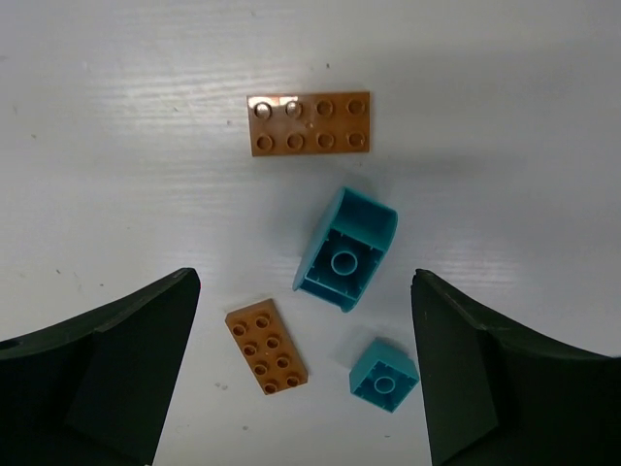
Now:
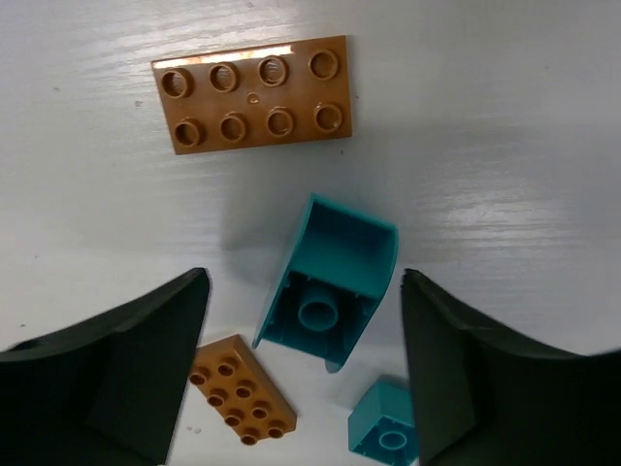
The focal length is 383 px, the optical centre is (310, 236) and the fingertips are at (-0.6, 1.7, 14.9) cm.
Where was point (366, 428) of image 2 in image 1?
[365, 373]
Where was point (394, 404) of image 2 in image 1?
[386, 355]
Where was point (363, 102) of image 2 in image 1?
[378, 133]
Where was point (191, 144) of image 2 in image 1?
[265, 149]
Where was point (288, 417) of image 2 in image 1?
[302, 371]
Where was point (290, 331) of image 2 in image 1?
[323, 276]
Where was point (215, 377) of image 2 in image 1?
[252, 329]
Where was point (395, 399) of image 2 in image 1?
[387, 353]
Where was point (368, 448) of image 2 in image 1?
[365, 391]
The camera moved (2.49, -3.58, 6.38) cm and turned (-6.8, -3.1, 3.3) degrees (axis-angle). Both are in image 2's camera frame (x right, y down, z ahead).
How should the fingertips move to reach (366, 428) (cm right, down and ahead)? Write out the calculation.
Same point in image 1: (365, 373)
Lens distortion: small
Corrected for the turn = (365, 373) rotated by (6.8, 3.1, -3.3) degrees = (390, 321)
Parallax in y = 321 − 428 = -107 px
Pixels from centre = 321 − 236 = 85 px
Depth = (focal length × move down − pixels from centre × move ahead) ÷ parallax = (383 × (-3.58) − 85 × 6.38) ÷ (-107) = (-1371.14 − 542.3) ÷ (-107) = -1913.44 ÷ (-107) = 17.9 cm
Right of the camera = (x − centre x) × depth ÷ focal length = (366 − 310) × 17.9 ÷ 383 = 2.6 cm
Down from the camera = (y − centre y) × depth ÷ focal length = (428 − 236) × 17.9 ÷ 383 = 9.0 cm
From the fingertips = (right, down, depth) − fingertips = (2.6, 9.0, 17.9) − (-0.6, 1.7, 14.9) = (3.2, 7.3, 3.0) cm
Between the fingers? no
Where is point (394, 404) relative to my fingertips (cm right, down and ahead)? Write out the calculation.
Same point in image 1: (386, 355)
Lens distortion: small
Corrected for the turn = (386, 355) rotated by (6.8, 3.1, -3.3) degrees = (411, 303)
Parallax in y = 303 − 404 = -101 px
Pixels from centre = 303 − 236 = 67 px
Depth = (focal length × move down − pixels from centre × move ahead) ÷ parallax = (383 × (-3.58) − 67 × 6.38) ÷ (-101) = (-1371.14 − 427.46) ÷ (-101) = -1798.6 ÷ (-101) = 17.8 cm
Right of the camera = (x − centre x) × depth ÷ focal length = (394 − 310) × 17.8 ÷ 383 = 3.9 cm
Down from the camera = (y − centre y) × depth ÷ focal length = (404 − 236) × 17.8 ÷ 383 = 7.8 cm
From the fingertips = (right, down, depth) − fingertips = (3.9, 7.8, 17.8) − (-0.6, 1.7, 14.9) = (4.5, 6.1, 2.9) cm
Between the fingers? no
